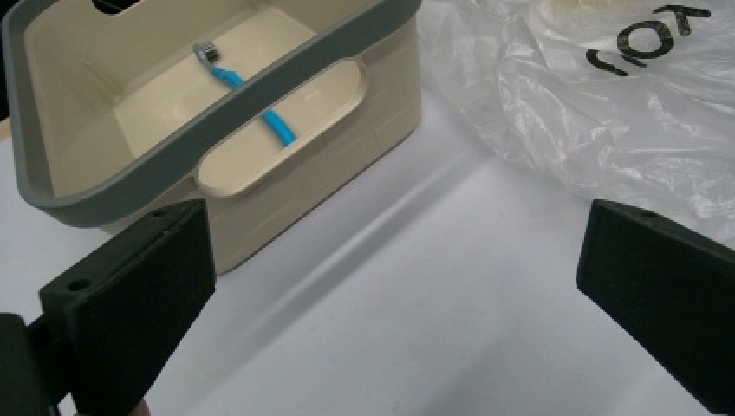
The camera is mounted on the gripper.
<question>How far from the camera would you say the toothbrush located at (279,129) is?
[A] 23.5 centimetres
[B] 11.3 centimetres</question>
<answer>[A]</answer>
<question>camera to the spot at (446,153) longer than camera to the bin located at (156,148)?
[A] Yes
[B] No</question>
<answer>[A]</answer>
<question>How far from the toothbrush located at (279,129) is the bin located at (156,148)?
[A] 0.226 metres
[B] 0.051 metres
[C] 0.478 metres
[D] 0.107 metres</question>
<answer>[D]</answer>
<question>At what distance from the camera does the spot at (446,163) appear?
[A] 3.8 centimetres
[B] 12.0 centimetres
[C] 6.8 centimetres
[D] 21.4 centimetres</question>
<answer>[D]</answer>
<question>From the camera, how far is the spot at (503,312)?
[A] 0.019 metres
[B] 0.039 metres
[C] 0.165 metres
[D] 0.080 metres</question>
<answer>[C]</answer>
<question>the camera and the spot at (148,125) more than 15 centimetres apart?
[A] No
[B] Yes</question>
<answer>[B]</answer>
